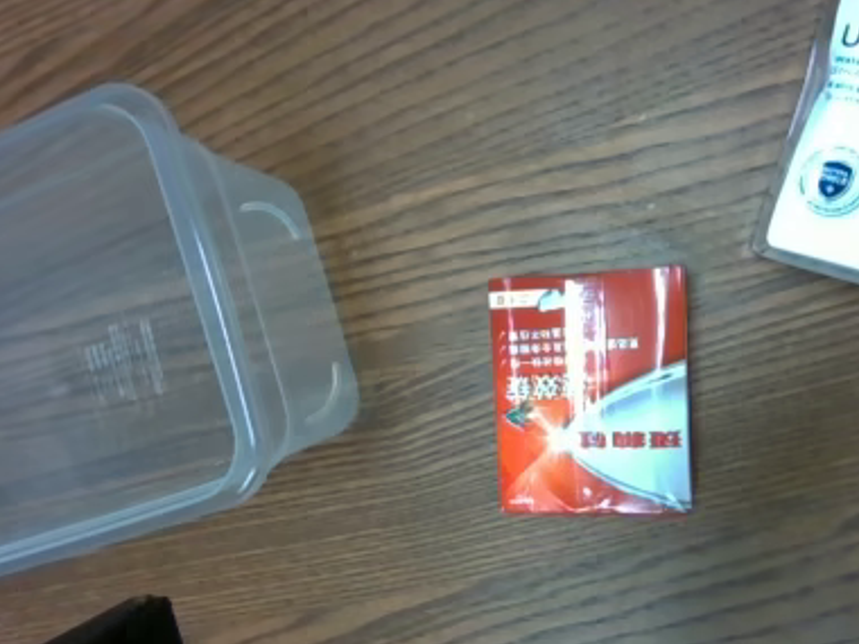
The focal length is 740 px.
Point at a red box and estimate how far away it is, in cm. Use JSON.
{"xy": [586, 328], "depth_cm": 25.9}
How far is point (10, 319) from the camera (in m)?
0.354
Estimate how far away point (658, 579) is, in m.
0.291
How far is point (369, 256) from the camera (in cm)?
30.9
